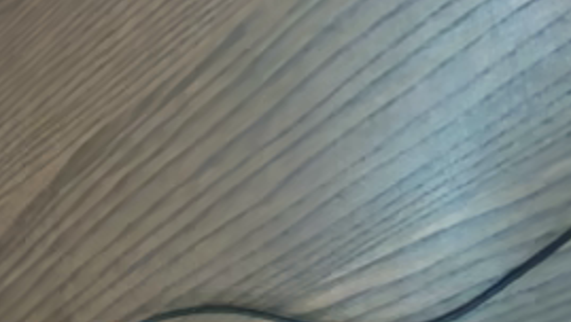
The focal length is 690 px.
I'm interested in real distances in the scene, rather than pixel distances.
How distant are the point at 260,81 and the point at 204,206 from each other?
6.7cm

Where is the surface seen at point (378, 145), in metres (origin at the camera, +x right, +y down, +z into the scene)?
(0.040, -0.007, 0.296)

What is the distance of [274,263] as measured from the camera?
12.71 inches

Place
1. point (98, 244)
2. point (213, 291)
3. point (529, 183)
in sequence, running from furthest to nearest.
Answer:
point (98, 244)
point (213, 291)
point (529, 183)

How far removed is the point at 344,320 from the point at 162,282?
99 mm

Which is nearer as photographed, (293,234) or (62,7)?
(293,234)

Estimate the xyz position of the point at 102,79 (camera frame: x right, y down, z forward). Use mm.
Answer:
(-90, -40, 354)

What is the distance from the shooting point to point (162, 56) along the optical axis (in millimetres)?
337

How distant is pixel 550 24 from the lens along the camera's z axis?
263mm

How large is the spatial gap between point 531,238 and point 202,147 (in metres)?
0.156

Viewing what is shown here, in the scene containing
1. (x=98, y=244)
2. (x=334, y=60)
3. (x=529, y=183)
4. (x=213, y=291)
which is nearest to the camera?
(x=529, y=183)

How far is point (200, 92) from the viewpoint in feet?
1.084

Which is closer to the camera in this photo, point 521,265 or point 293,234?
point 521,265

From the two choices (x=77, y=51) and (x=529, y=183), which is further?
(x=77, y=51)

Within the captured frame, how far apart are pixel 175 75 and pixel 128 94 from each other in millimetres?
29

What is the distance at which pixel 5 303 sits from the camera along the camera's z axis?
1.309 feet

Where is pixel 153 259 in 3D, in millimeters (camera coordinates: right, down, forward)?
(-66, 51, 352)

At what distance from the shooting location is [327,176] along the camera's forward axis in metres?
0.307

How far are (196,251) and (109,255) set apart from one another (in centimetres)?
5.3

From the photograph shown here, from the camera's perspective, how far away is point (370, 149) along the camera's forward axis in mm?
298

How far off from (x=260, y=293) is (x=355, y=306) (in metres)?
0.048

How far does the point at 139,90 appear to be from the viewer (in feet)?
1.132

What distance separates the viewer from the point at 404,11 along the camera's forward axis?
28.6 centimetres
